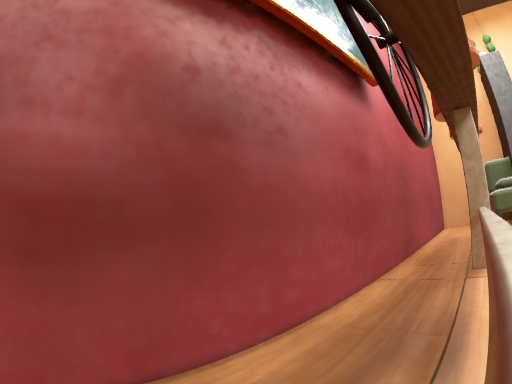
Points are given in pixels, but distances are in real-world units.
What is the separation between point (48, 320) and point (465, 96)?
1893 mm

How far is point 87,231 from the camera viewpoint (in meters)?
0.50

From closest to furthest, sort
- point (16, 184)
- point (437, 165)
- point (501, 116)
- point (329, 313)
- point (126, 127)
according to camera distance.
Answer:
point (16, 184)
point (126, 127)
point (329, 313)
point (501, 116)
point (437, 165)

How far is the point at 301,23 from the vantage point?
1083 millimetres

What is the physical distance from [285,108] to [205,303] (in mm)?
797

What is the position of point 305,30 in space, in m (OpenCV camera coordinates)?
(0.254, -0.829, 1.137)

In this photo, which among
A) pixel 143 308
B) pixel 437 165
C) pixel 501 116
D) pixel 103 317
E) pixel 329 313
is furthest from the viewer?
pixel 437 165

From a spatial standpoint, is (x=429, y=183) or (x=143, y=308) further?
(x=429, y=183)

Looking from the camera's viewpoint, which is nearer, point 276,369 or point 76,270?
point 76,270

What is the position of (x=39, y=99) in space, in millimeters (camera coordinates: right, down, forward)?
(-518, -221, 440)

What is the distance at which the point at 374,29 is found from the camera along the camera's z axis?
8.624ft

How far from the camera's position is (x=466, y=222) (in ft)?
10.79

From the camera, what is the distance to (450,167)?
3.54 m

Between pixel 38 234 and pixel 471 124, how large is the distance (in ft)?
6.36

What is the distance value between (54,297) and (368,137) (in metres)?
1.78

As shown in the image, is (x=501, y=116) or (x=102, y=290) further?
(x=501, y=116)

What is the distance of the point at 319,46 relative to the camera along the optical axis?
54.34 inches

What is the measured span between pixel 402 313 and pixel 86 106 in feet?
4.05

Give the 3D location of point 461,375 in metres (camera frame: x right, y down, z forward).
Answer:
(0.465, 0.416, 0.348)

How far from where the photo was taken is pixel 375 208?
4.906 ft

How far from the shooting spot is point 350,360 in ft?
1.89

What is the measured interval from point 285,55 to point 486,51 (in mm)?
4627

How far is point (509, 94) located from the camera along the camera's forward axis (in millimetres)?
2104
